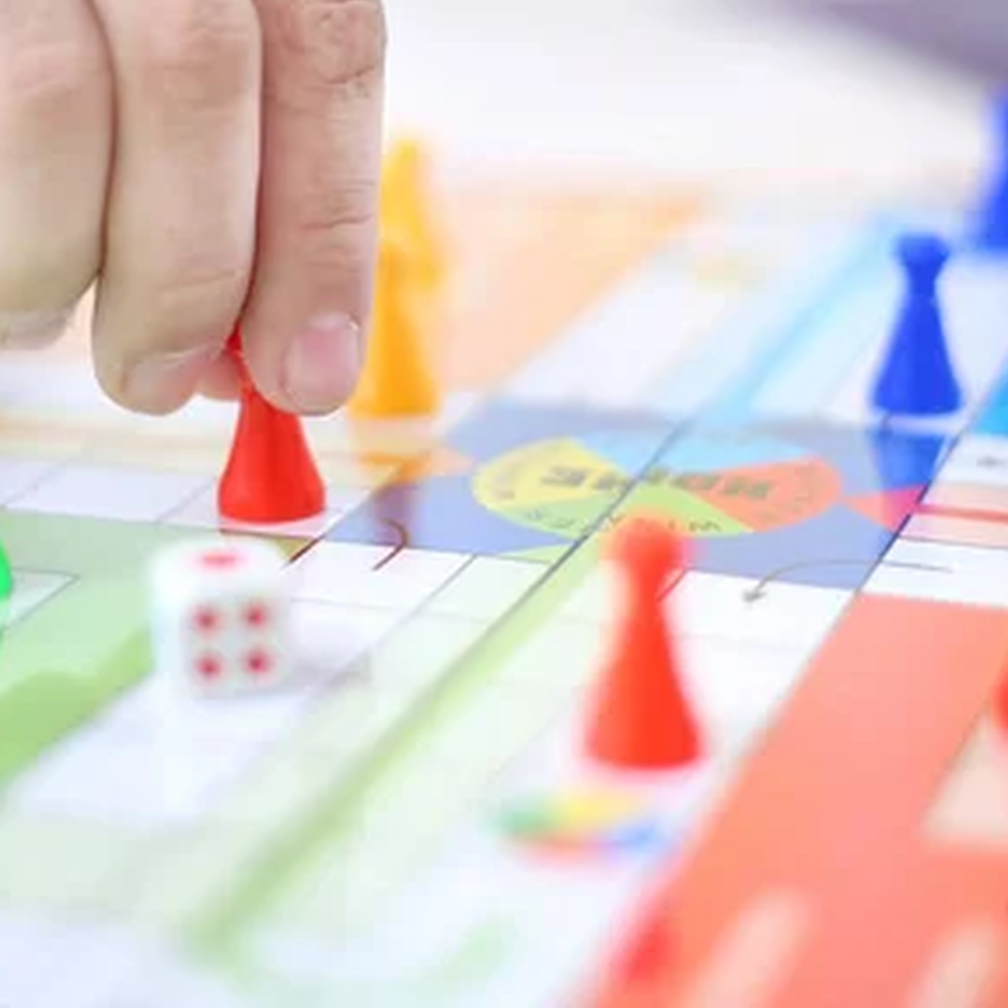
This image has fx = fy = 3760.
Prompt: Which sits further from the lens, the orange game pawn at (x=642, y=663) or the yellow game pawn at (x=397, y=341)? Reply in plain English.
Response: Farther: the yellow game pawn

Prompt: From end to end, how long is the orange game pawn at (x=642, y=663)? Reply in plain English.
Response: 24 millimeters.

